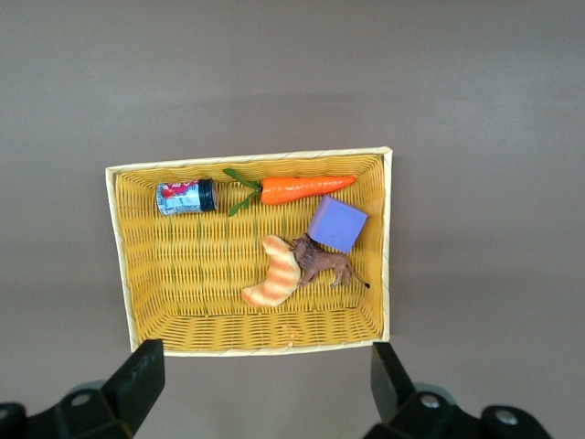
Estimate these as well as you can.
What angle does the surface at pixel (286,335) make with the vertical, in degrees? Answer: 22
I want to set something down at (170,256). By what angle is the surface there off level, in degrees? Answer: 0
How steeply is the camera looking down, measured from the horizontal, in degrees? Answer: 81
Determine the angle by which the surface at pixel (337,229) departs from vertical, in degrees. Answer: 90
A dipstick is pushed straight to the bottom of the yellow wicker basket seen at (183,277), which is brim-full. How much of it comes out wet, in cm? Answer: 6.7
